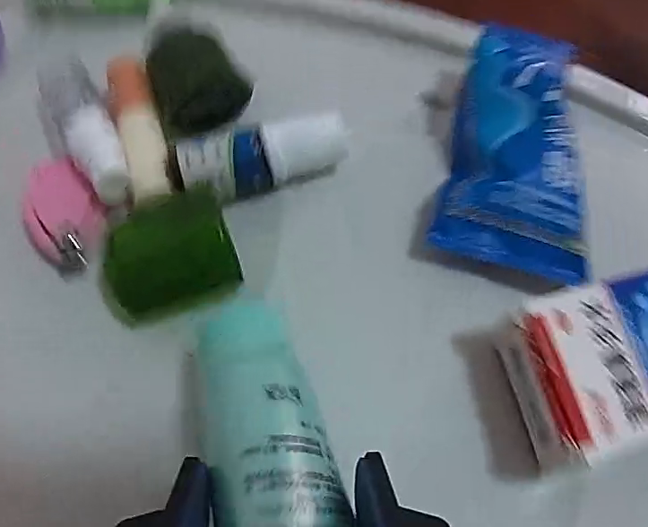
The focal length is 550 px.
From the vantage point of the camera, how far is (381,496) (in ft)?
0.314

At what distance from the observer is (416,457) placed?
5.98 inches

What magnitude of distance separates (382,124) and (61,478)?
181 mm

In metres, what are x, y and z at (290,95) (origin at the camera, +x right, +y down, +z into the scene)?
(-0.014, -0.075, 0.236)

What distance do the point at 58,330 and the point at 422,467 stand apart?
4.91 inches

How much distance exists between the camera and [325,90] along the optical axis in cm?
23.9

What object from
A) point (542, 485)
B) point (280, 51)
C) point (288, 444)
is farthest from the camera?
point (280, 51)

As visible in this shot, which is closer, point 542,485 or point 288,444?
point 288,444

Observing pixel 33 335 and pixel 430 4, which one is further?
pixel 430 4

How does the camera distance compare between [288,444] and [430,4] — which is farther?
[430,4]

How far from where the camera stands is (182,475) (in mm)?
102

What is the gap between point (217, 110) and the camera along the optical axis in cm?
21.1

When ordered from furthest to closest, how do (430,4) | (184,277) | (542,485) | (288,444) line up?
(430,4) → (184,277) → (542,485) → (288,444)

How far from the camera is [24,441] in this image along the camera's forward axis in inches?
5.74

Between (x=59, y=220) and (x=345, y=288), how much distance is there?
0.105 metres

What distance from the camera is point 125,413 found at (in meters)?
0.154

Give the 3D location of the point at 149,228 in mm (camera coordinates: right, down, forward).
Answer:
(-55, -12, 170)

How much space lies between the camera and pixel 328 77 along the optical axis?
0.245 metres

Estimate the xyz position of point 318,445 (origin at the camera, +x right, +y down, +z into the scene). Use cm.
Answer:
(-0.1, 4.0, 11.6)

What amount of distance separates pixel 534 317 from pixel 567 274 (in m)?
0.037

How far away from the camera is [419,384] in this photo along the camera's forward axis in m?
0.165

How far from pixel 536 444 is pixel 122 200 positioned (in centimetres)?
16.3

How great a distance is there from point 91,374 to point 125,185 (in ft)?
0.229
